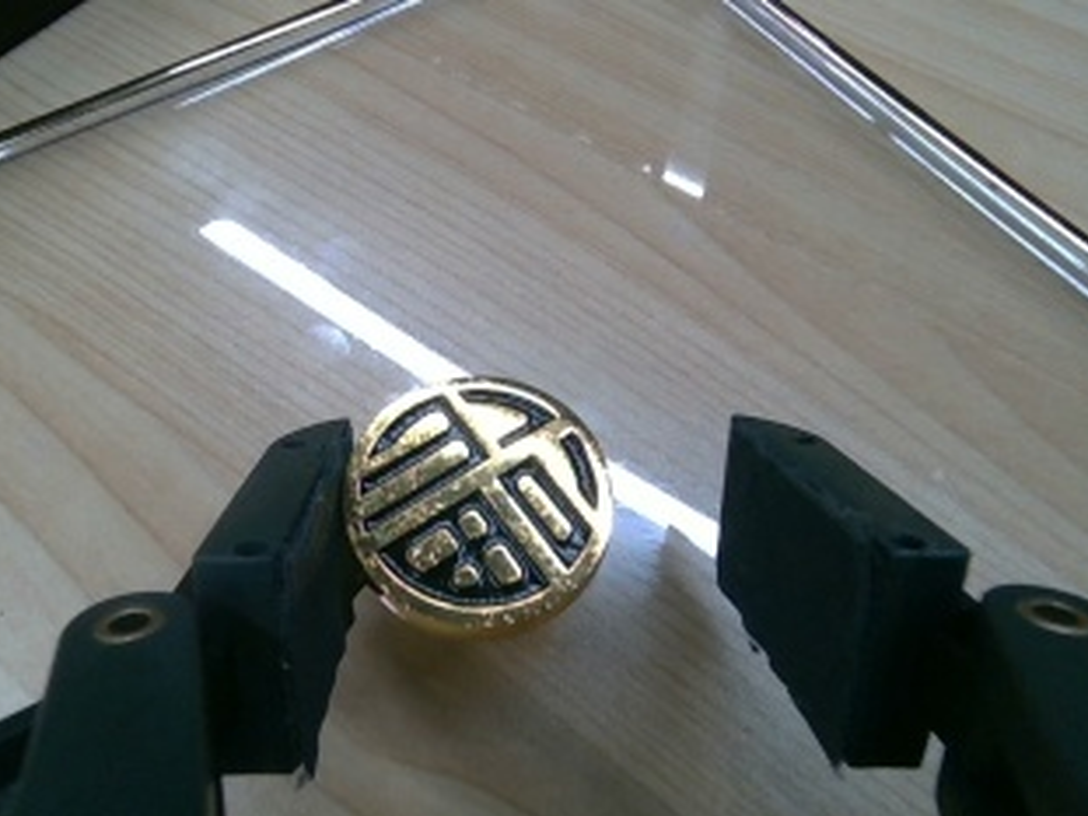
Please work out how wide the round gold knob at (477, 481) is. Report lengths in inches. 1.1
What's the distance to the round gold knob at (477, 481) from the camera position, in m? 0.082
